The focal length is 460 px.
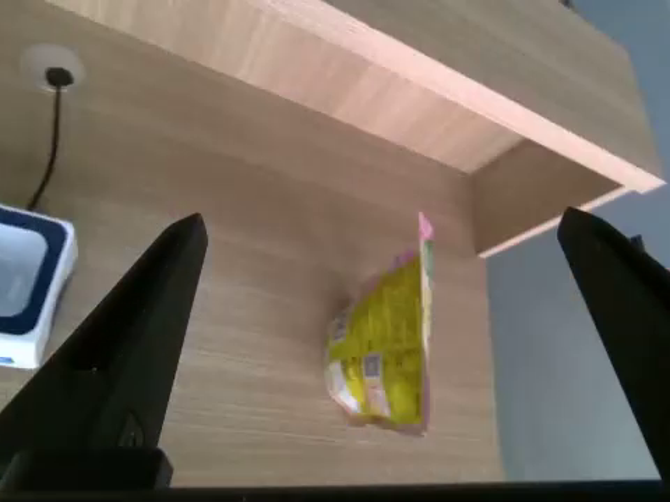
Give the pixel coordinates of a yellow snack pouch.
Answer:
(388,343)

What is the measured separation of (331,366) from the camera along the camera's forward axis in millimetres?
441

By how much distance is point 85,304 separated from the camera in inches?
14.74

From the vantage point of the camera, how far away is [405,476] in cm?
47.5

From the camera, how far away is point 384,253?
1.810ft

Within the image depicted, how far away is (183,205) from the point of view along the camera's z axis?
44.1 centimetres
